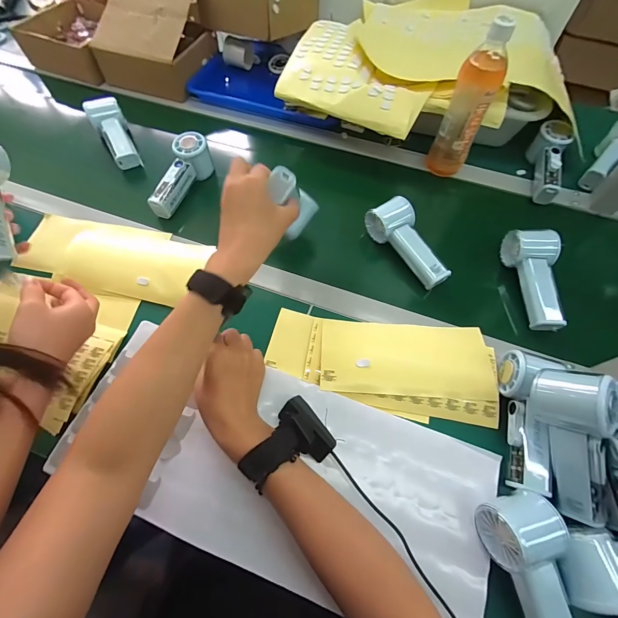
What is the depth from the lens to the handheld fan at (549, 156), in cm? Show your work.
Edges: (558, 119), (535, 203)
Physical size across the line of sight ≈ 15.4 cm
Size in the image = √((558 − 535)² + (203 − 119)²) = 87 px
Focal length ≈ 320 px
Distance from the camera = focal length × physical size / size in the image = 320 × 15.4 / 87 = 56.6 cm
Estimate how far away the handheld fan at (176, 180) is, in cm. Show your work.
Edges: (202, 135), (166, 219)
Physical size across the line of sight ≈ 15.8 cm
Size in the image = √((202 − 166)² + (219 − 135)²) = 91 px
Distance from the camera = focal length × physical size / size in the image = 320 × 15.8 / 91 = 55.6 cm
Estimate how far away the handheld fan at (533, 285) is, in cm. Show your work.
Edges: (530, 230), (536, 331)
Physical size across the line of sight ≈ 14.5 cm
Size in the image = √((536 − 530)² + (331 − 230)²) = 101 px
Distance from the camera = focal length × physical size / size in the image = 320 × 14.5 / 101 = 45.9 cm
